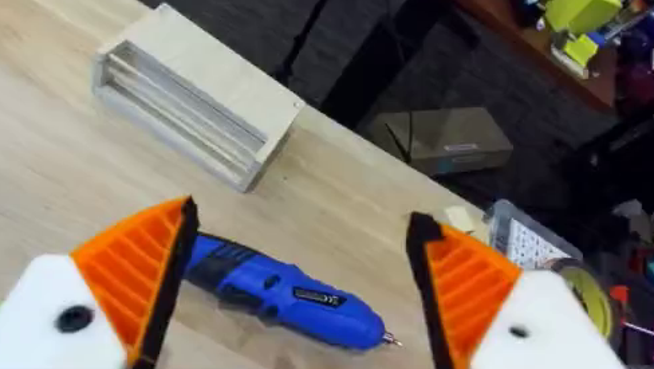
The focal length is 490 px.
> Estimate depth: the surface at (456, 86). Round it. Spell it out.
Two hundred fifty centimetres.
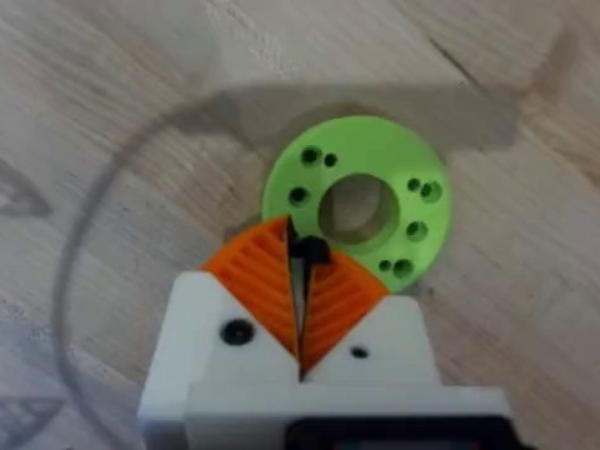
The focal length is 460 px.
> Estimate depth: the surface at (366, 198). Round it. Spell it out.
Twenty-two centimetres.
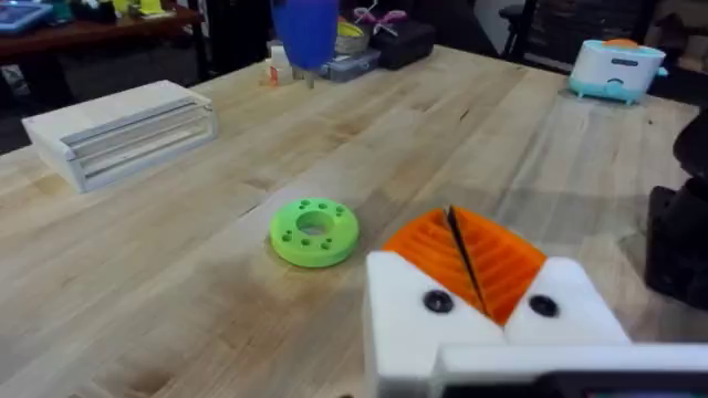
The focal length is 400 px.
> Estimate depth: the surface at (394, 213). Round it. Spell it out.
Forty-five centimetres.
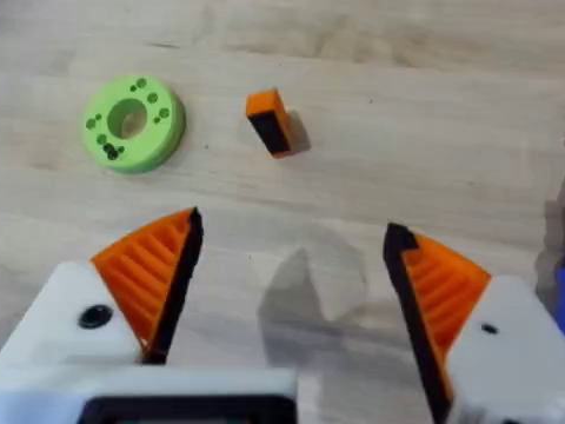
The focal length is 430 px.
> Estimate depth: the surface at (526, 203). Round it. Spell it out.
Thirty-two centimetres.
